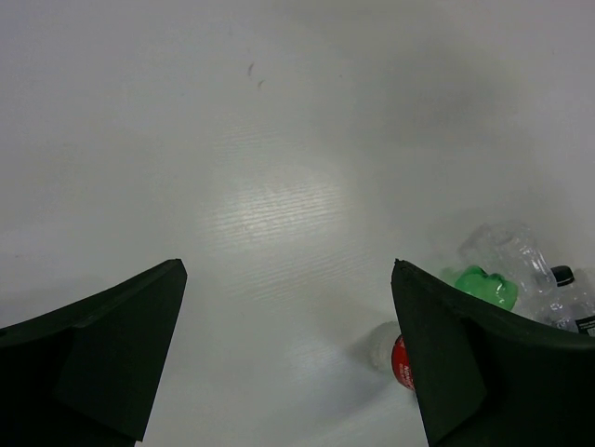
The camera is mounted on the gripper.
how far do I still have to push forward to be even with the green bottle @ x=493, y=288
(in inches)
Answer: 4.5in
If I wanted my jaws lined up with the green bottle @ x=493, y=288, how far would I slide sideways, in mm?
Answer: right by 215mm
